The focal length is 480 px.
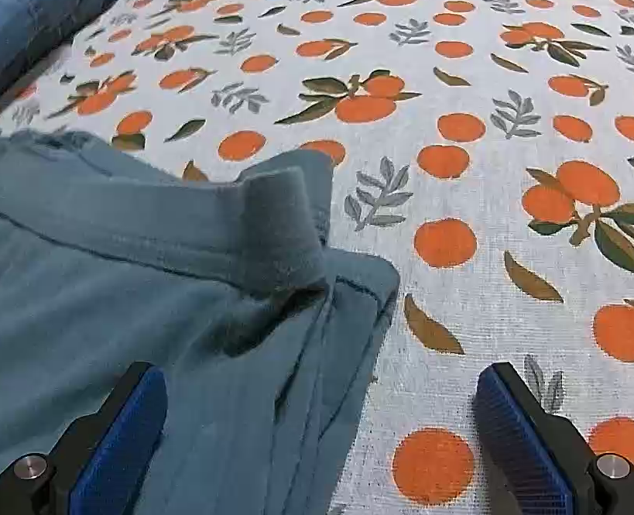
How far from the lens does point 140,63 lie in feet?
0.960

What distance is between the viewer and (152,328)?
0.137 m

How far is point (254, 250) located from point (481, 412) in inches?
3.05

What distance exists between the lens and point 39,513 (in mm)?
62

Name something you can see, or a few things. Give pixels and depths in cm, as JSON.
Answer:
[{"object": "bed", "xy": [557, 104], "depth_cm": 20.4}]

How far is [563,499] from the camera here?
0.216 feet

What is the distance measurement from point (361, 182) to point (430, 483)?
113mm

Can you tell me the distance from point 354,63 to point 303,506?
21.2 centimetres

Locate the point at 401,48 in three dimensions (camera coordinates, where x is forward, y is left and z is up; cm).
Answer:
(25.0, -4.6, 11.5)

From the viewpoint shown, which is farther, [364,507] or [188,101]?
[188,101]

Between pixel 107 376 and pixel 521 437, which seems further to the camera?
pixel 107 376

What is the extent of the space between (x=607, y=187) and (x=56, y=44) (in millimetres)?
416

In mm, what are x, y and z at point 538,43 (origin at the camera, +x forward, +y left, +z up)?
(241, -126, 122)

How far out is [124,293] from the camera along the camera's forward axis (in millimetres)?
144

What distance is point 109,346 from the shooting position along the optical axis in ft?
0.442

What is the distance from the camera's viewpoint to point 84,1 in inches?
14.19

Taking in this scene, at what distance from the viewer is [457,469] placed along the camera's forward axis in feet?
0.379

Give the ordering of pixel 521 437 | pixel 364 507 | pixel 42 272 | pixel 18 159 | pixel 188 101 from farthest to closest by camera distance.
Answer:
pixel 188 101
pixel 18 159
pixel 42 272
pixel 364 507
pixel 521 437
